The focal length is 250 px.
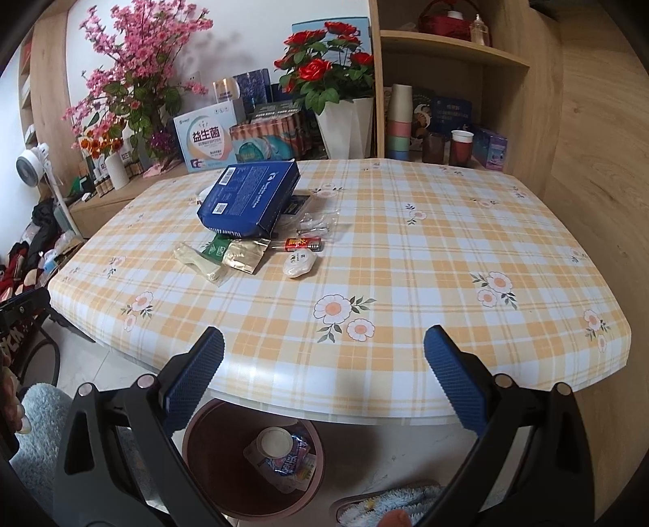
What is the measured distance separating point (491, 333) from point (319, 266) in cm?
21.8

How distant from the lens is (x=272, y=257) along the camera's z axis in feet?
1.096

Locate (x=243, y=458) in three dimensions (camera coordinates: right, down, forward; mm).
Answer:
(-202, 494, 451)

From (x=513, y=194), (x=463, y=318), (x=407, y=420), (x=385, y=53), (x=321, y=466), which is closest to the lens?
(x=407, y=420)

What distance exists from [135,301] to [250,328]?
0.201 metres

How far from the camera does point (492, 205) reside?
406 mm

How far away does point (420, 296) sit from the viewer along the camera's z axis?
261 mm

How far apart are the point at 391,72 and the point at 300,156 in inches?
18.93

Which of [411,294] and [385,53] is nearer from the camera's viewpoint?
[411,294]

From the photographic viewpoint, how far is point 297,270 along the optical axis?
11.50 inches

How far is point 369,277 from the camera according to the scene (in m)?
0.289

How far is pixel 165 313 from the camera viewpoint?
0.871 ft

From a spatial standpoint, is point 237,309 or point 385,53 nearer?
point 237,309

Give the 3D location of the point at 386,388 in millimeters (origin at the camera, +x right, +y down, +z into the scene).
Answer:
(53, 111, 189)

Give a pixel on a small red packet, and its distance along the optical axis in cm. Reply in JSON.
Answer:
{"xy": [303, 244], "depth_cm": 33.3}

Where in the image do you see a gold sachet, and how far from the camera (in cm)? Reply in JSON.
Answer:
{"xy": [243, 256], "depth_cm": 32.0}

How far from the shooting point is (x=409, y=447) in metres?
0.487

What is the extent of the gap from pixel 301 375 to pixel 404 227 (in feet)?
0.856

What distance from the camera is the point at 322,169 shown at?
0.581 m
